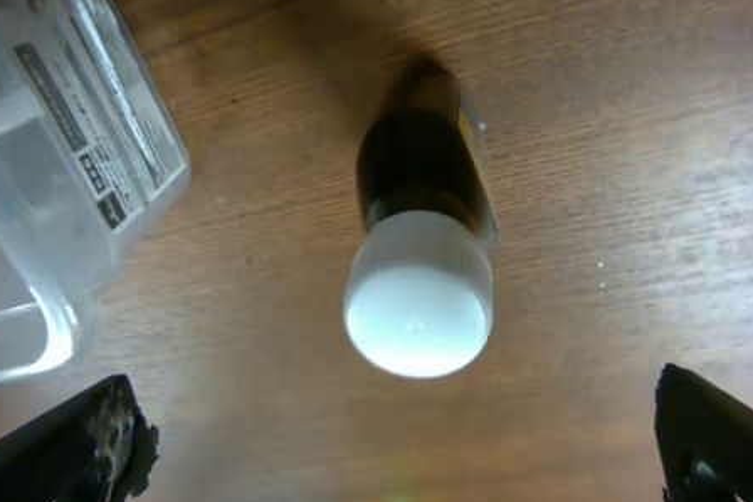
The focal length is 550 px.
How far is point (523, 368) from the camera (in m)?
0.251
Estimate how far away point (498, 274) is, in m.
0.229
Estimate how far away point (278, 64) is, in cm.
20.0
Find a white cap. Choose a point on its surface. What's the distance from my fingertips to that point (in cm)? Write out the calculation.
Where the fingertips would meet: at (373, 406), depth ~ 9.5 cm
White cap: at (419, 286), depth ~ 10.3 cm
Ahead = object depth - fingertip depth = 10.3 - 9.5 = 0.8 cm
Right of the fingertips ~ 0.9 cm
Down from the fingertips ~ -2.0 cm
Total distance = sqrt(ahead**2 + right**2 + down**2) = sqrt(0.8**2 + 0.9**2 + (-2.0)**2) = 2.3 cm
